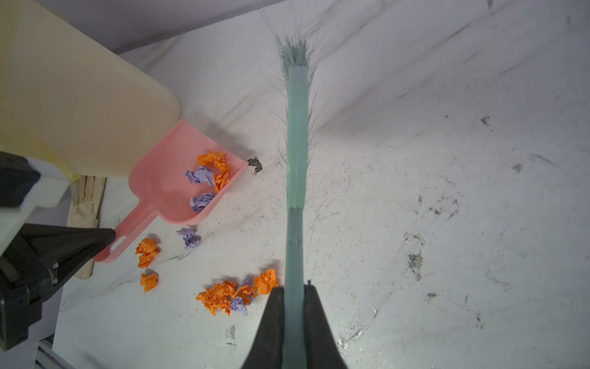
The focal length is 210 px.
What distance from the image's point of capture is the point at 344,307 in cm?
26.3

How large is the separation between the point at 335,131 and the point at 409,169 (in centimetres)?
10.7

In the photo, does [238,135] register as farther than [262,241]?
Yes

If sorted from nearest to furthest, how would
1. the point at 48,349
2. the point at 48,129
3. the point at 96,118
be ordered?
the point at 48,129 < the point at 96,118 < the point at 48,349

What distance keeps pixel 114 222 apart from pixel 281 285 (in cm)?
42.5

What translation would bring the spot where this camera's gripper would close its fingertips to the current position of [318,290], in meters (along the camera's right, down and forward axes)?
(0.038, 0.091, 0.184)

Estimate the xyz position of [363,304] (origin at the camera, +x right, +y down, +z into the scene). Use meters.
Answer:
(0.089, 0.145, 0.256)

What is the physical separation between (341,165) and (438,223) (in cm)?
13.0

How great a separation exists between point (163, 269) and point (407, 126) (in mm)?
466

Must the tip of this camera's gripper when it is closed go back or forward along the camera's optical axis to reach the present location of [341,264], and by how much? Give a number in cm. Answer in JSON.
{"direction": "forward", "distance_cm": 17.8}

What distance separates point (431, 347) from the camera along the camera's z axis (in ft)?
0.74

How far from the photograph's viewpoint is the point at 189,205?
1.007 ft

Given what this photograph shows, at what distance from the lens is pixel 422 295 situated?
23.5 cm

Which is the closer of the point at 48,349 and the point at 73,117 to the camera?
the point at 73,117

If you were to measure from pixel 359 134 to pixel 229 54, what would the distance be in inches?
11.45

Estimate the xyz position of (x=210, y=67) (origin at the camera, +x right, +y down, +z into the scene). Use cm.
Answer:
(-15.9, -20.6, 41.0)

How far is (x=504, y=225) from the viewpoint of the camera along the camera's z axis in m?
0.22

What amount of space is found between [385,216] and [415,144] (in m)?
0.09

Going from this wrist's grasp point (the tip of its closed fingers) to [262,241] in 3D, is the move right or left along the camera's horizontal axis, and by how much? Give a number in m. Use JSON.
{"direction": "left", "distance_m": 0.044}

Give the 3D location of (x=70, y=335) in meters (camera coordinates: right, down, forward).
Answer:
(-0.510, 0.338, 0.477)

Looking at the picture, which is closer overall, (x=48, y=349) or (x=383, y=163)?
(x=383, y=163)

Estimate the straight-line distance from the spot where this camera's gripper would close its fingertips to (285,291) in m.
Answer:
0.01

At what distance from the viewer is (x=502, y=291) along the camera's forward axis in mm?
210

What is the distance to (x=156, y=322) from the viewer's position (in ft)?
1.25

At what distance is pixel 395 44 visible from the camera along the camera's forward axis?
0.923 feet

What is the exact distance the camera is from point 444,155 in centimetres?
24.4

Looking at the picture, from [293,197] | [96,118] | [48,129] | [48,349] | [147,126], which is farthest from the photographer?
[48,349]
